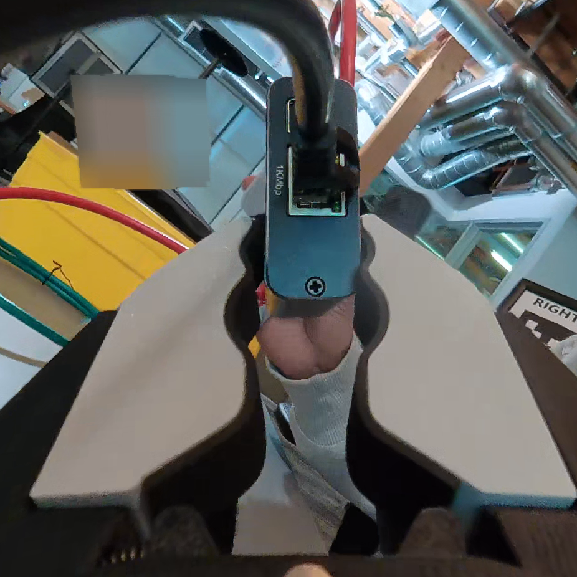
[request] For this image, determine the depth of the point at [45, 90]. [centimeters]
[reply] About 222.3 centimeters
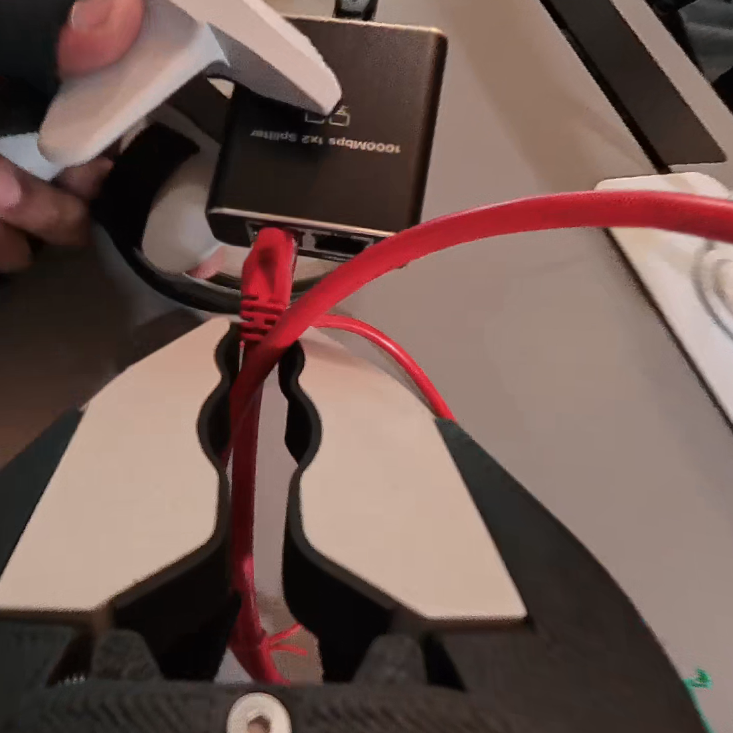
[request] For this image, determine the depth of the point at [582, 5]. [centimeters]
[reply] About 54.8 centimeters
